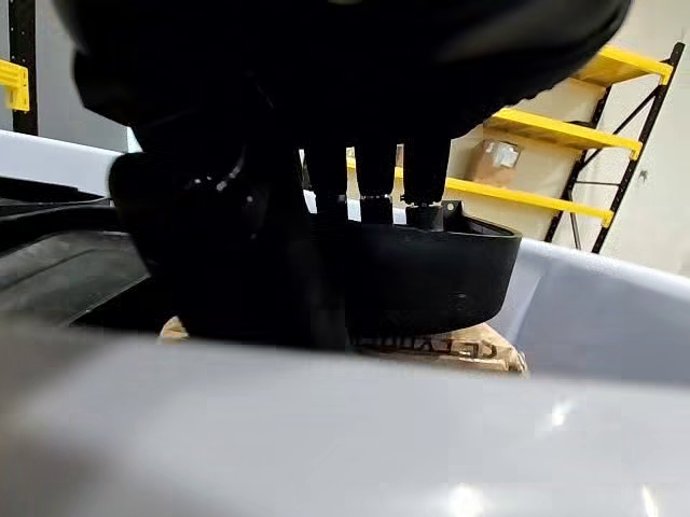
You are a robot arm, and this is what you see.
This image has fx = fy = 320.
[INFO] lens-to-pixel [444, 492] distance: 7.1 centimetres
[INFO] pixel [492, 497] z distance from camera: 7.1 centimetres
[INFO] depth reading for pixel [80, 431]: 7.0 centimetres
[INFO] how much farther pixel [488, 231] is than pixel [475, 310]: 6.4 centimetres
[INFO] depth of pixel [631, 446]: 8.4 centimetres
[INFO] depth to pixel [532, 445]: 8.2 centimetres
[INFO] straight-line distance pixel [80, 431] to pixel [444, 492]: 8.0 centimetres
